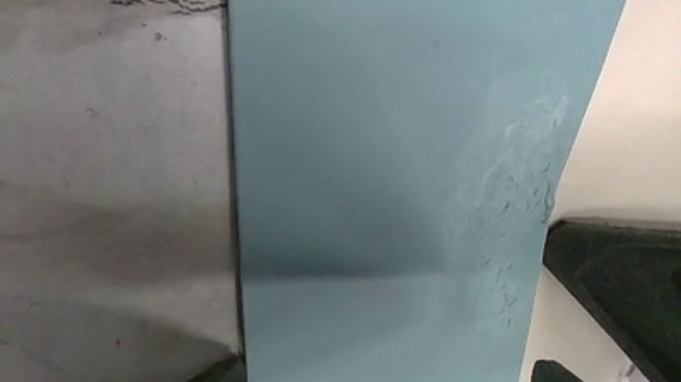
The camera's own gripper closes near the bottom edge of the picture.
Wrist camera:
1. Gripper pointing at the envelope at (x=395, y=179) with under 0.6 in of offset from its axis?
no
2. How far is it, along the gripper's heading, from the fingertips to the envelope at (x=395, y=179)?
1.2 in along the approach axis.
